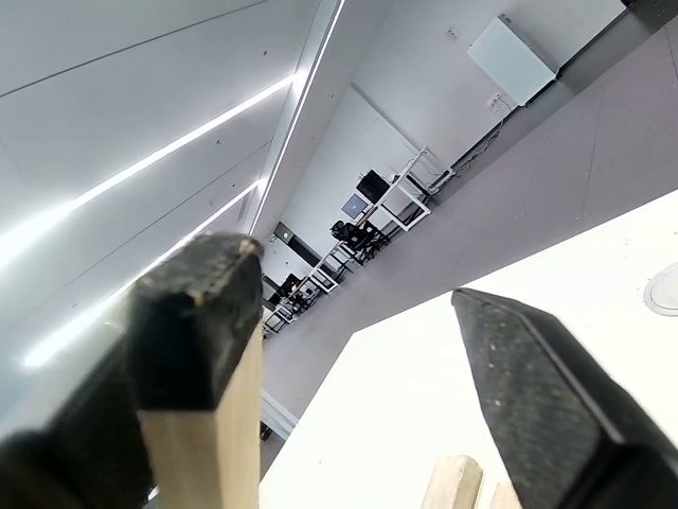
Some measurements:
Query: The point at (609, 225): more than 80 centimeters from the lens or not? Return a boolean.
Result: false
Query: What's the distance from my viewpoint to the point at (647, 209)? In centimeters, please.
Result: 31.6 centimeters
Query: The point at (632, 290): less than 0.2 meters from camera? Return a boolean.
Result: false
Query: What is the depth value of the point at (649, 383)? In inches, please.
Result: 8.1 inches
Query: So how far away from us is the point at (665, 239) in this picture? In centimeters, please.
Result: 27.4 centimeters
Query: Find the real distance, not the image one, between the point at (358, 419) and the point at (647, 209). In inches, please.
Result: 17.3 inches
